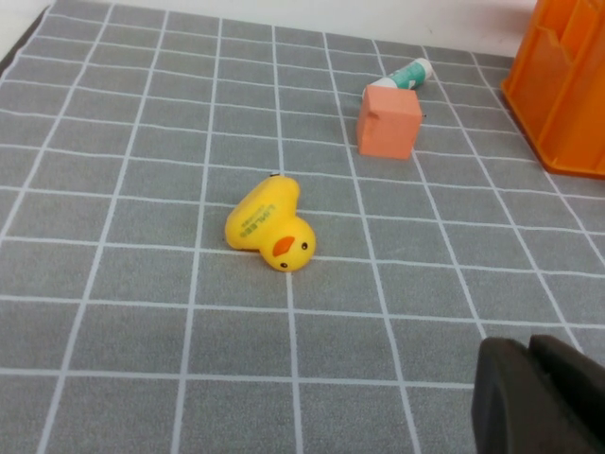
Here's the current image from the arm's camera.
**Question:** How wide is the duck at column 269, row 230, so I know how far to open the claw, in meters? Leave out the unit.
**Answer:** 0.046

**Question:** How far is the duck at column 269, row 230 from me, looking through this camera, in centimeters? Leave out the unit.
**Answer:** 29.6

